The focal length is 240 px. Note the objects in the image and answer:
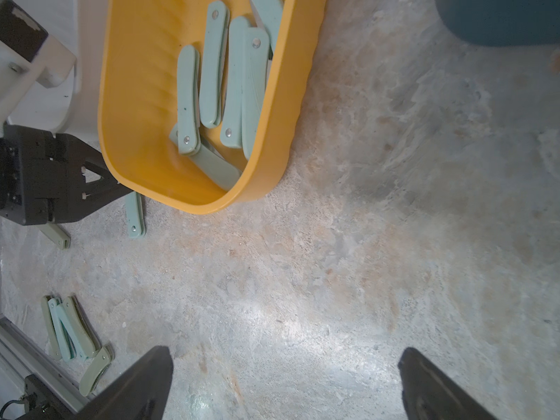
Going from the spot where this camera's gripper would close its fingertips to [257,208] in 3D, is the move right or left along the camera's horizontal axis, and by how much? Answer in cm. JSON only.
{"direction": "left", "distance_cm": 2.2}

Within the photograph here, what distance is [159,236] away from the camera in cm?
27.7

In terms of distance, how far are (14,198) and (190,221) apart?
136 millimetres

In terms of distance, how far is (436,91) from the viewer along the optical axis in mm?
154

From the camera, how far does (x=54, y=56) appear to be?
0.212m

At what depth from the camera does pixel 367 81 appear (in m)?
0.173

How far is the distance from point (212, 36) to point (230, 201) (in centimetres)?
15.9

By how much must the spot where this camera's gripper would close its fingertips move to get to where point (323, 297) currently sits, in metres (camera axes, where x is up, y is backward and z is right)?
(-0.012, -0.095, 0.034)

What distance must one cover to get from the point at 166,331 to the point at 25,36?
0.280 metres

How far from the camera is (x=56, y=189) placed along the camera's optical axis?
0.700ft

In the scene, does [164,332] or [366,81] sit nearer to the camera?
[366,81]

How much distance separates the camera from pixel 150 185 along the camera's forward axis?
18.9 centimetres

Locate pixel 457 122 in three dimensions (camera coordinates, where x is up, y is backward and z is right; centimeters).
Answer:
(5.0, -14.8, 11.1)

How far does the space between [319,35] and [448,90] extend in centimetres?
10.2

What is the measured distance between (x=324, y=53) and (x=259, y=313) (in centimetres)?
21.1

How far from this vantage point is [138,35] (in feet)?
0.695

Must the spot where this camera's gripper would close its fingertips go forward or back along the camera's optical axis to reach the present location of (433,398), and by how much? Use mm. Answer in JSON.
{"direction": "back", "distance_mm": 24}

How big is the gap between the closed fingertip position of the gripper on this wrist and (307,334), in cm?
11.2

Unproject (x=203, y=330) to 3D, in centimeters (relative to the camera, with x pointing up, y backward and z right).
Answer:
(-12.1, -24.7, -8.2)

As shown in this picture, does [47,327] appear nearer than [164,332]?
No

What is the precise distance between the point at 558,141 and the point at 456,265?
3.17 inches

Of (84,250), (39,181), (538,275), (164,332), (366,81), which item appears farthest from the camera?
(84,250)

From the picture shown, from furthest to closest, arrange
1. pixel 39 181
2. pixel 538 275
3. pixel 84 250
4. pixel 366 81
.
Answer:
pixel 84 250 > pixel 39 181 > pixel 366 81 > pixel 538 275

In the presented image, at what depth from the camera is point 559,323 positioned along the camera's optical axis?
127mm

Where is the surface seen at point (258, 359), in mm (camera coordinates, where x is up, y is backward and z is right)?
(-132, -216, -21)

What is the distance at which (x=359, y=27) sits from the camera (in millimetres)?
175

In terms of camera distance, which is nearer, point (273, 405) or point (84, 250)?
point (273, 405)
